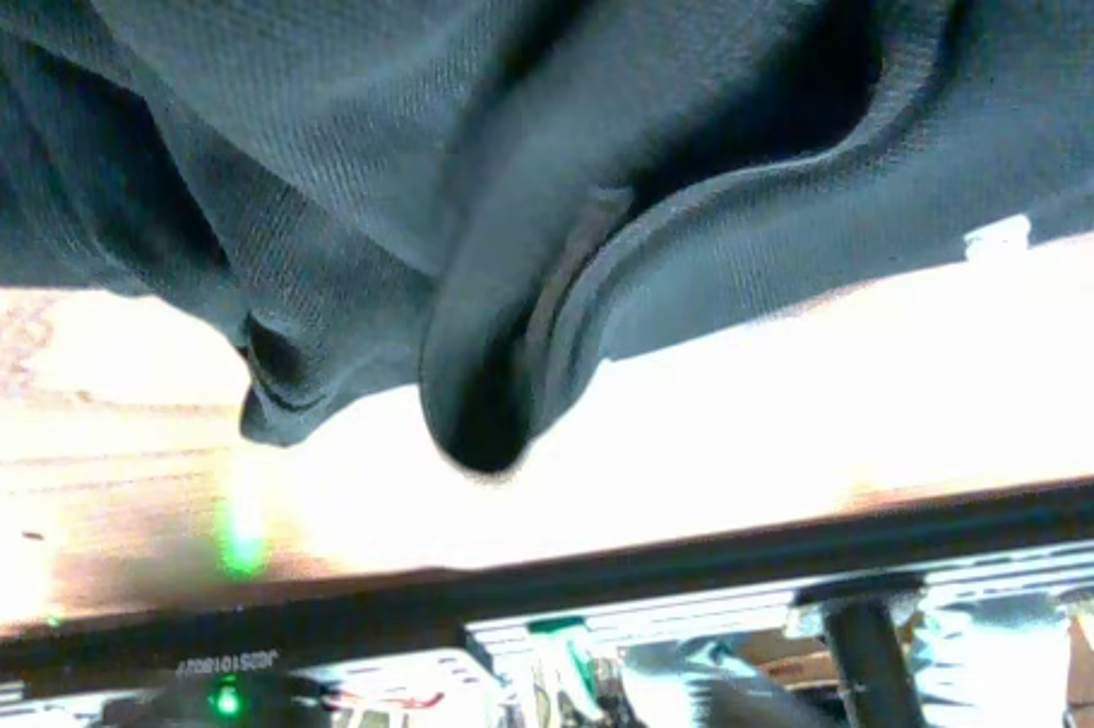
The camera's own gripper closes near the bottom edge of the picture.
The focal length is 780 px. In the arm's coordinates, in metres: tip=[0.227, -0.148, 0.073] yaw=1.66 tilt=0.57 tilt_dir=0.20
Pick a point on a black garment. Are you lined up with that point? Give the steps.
Black garment: pixel (462, 195)
Where the gripper would land: (420, 307)
Error right in the picture ~ 0.006 m
Error up in the picture ~ 0.026 m
Picture right, in the arm's axes = (cos(yaw), sin(yaw)) = (cos(1.66), sin(1.66)) = (-0.089, 0.996)
Picture up, in the arm's axes = (-sin(yaw), cos(yaw)) = (-0.996, -0.089)
Move = error right * picture right + error up * picture up = 0.006 * (-0.089, 0.996) + 0.026 * (-0.996, -0.089) = (-0.026, 0.004) m
Goal = tip + move = (0.227, -0.148) + (-0.026, 0.004) = (0.201, -0.144) m
Distance to move = sqrt((-0.026)**2 + 0.004**2) = 0.026 m
Lined up (within 0.02 m)? 0.026 >= 0.02, so no
